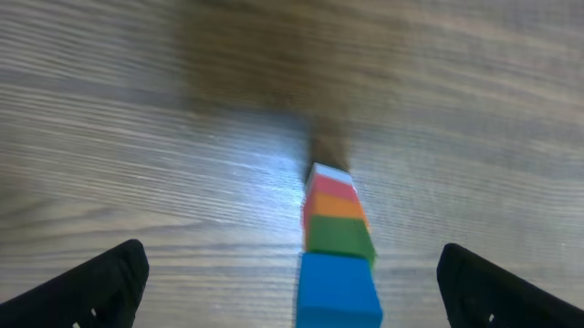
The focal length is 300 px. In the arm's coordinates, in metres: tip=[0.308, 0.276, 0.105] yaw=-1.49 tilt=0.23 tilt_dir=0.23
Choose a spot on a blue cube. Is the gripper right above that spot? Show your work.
Blue cube: pixel (338, 300)
Spot straight below the gripper: (299, 167)
Offset right in the image: about 0.015 m
Offset up in the image: about -0.011 m
Image right, in the arm's axes = (cos(yaw), sin(yaw)) = (cos(-1.49), sin(-1.49)) = (0.081, -0.997)
Image up, in the arm's axes = (-sin(yaw), cos(yaw)) = (0.997, 0.081)
Move = offset right * image right + offset up * image up = 0.015 * (0.081, -0.997) + (-0.011) * (0.997, 0.081) = (-0.010, -0.016) m
Target = tip + move = (0.308, 0.276) + (-0.010, -0.016) = (0.298, 0.260) m
Distance to move = sqrt((-0.010)^2 + (-0.016)^2) = 0.019 m
Lined up (within 0.02 m)? 0.019 < 0.02, so yes
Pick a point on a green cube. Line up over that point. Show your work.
Green cube: pixel (338, 237)
Spot straight below the gripper: (299, 167)
Offset right in the image: about 0.019 m
Offset up in the image: about -0.007 m
Image right, in the arm's axes = (cos(yaw), sin(yaw)) = (cos(-1.49), sin(-1.49)) = (0.081, -0.997)
Image up, in the arm's axes = (-sin(yaw), cos(yaw)) = (0.997, 0.081)
Move = offset right * image right + offset up * image up = 0.019 * (0.081, -0.997) + (-0.007) * (0.997, 0.081) = (-0.005, -0.020) m
Target = tip + move = (0.308, 0.276) + (-0.005, -0.020) = (0.303, 0.256) m
Distance to move = sqrt((-0.005)^2 + (-0.020)^2) = 0.021 m
Lined up before the move (within 0.02 m)? 0.021 >= 0.02, so no
